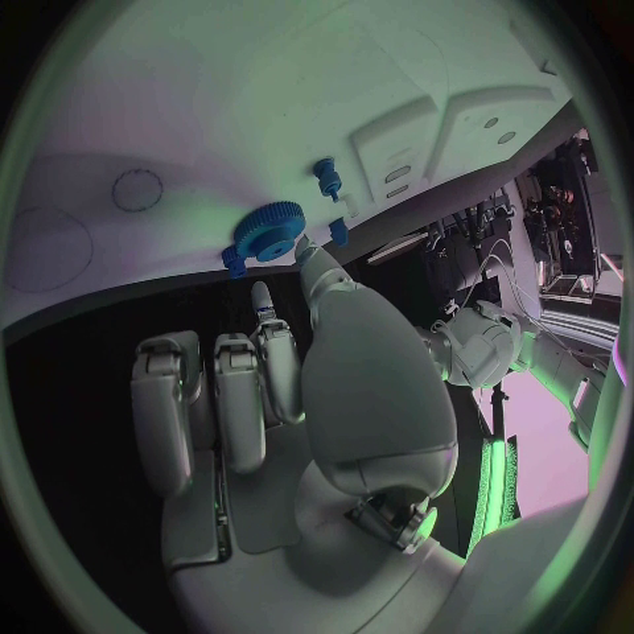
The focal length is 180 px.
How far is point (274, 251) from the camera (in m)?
0.144
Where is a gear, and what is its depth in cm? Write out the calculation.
Position in the image: (271, 237)
Opposite edges: (235, 249), (302, 215)
Apparent size = sqrt((302 - 235)^2 + (249 - 215)^2) = 75 px
Actual size: about 5.6 cm
Distance from the camera = focal length * actual size / apparent size = 180 * 5.6 / 75 = 13.4 cm
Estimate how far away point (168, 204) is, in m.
0.065
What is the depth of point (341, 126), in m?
0.071
